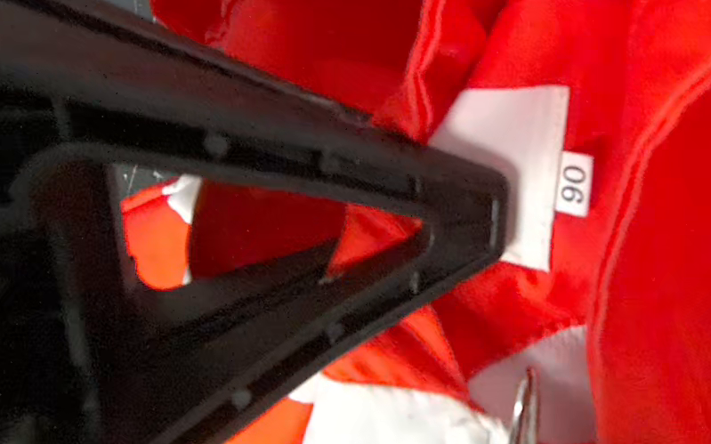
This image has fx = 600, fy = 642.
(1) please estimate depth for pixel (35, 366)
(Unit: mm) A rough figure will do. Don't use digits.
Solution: eighty-five millimetres
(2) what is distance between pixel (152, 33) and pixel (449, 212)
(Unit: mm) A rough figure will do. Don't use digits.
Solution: fifty millimetres
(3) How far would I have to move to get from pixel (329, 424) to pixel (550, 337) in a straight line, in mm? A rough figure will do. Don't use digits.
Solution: fifty-two millimetres
